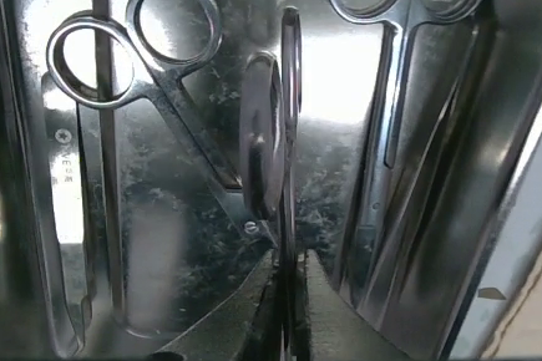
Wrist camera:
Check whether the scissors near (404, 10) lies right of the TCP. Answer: yes
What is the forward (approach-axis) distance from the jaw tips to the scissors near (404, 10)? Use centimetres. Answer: ~6.0cm
